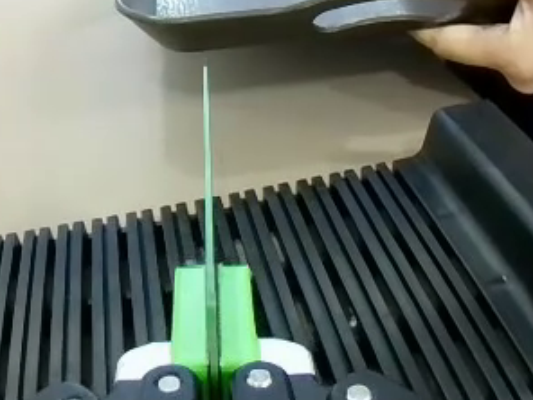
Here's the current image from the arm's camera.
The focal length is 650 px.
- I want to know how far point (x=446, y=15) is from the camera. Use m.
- roughly 0.332 m
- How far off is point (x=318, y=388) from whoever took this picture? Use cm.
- roughly 12.8 cm
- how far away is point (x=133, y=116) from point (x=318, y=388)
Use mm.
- roughly 304 mm
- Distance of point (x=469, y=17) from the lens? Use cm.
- roughly 33.7 cm
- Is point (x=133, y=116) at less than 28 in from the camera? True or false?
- true
